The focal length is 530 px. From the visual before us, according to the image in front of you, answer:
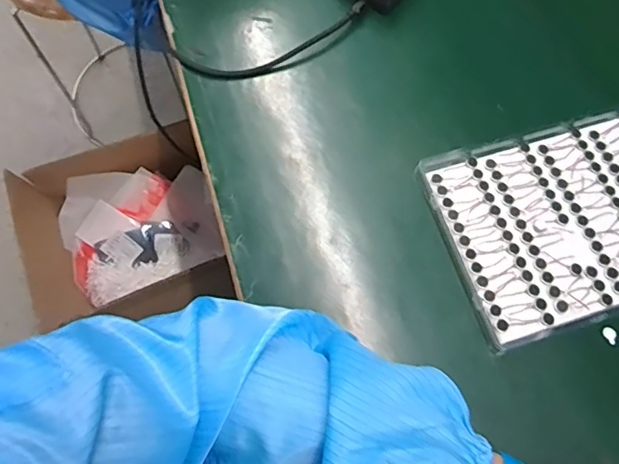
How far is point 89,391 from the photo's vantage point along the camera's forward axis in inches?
11.17

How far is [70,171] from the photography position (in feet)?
2.996

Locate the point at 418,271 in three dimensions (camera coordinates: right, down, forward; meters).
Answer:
(0.160, 0.057, 0.780)

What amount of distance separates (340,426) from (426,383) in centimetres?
6.2

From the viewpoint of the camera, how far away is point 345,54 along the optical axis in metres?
0.821

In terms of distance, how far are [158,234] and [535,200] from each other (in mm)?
725

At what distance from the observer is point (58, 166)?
90.5 cm

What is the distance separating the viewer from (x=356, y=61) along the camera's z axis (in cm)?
81.7

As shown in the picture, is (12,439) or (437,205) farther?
(437,205)

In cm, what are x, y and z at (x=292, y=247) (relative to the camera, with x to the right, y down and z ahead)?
(-1.4, 1.2, 44.1)

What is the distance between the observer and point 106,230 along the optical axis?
97.5 centimetres

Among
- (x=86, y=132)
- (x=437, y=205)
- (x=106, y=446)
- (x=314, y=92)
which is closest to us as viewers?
(x=106, y=446)

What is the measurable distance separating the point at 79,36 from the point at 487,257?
1331mm

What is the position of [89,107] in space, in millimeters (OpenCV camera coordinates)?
(-564, -322, 1380)

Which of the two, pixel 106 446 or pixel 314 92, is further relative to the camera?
pixel 314 92

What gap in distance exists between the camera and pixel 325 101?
0.858 metres

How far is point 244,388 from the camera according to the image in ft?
1.117

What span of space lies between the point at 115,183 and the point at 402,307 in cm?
61.1

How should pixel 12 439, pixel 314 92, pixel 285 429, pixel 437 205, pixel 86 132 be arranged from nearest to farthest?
pixel 12 439, pixel 285 429, pixel 437 205, pixel 314 92, pixel 86 132

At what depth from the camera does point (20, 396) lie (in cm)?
27.2

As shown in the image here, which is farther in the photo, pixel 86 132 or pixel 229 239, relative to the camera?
pixel 86 132

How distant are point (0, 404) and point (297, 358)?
0.587 ft

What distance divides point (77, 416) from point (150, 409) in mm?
45
